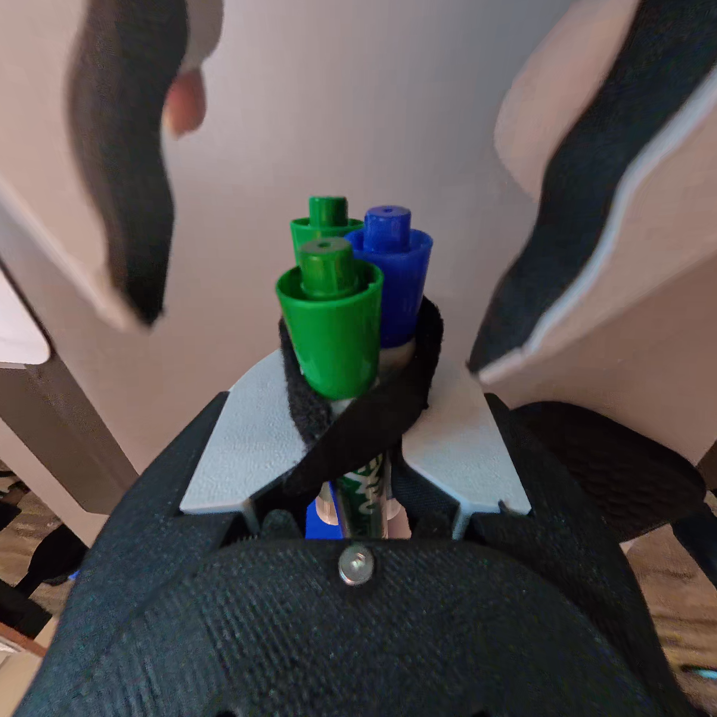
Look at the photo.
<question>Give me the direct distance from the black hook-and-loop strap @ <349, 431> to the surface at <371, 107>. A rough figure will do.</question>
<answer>17 centimetres.</answer>
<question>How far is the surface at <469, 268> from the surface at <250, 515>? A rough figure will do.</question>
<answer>18 centimetres.</answer>
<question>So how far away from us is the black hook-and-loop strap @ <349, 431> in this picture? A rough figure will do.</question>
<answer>6 centimetres.</answer>
